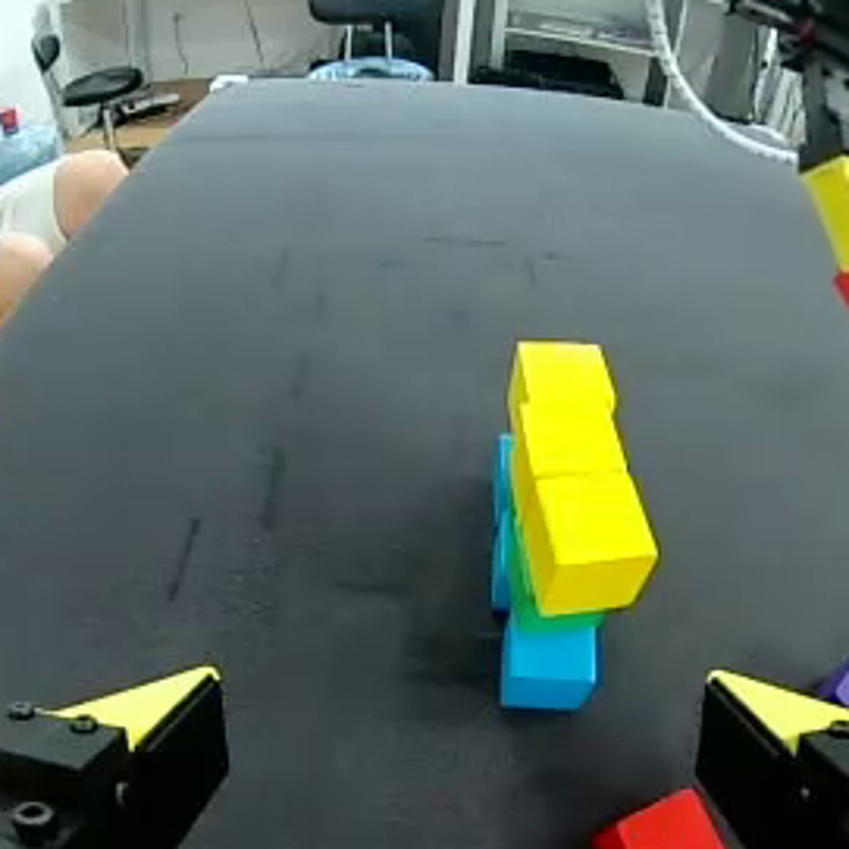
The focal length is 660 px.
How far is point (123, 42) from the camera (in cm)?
243.4
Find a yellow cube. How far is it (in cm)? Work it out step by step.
Pixel: (549, 371)
Edges: (512, 385), (609, 385)
Size in the image = 609 - 512 = 97 px
Real size: about 3.4 cm
Distance = focal length * real size / size in the image = 660 * 3.4 / 97 = 23.1 cm
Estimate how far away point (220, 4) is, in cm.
241.0
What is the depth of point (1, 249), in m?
0.80
